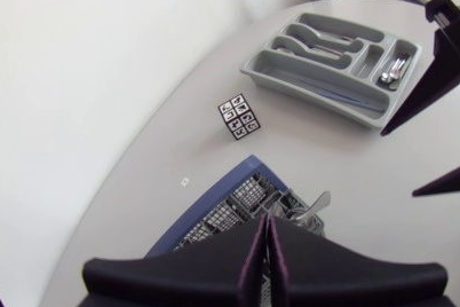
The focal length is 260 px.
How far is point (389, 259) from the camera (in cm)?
34.3
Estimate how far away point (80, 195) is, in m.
0.597
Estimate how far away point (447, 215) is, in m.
0.341
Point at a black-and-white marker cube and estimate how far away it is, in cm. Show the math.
Pixel: (238, 116)
Endpoints: (229, 100), (248, 134)
Span in pixels = √((248 − 229)² + (134 − 100)²) = 39 px
Real span ≈ 8.0 cm
Distance = focal length × real span / span in pixels = 260 × 8.0 / 39 = 53.3 cm
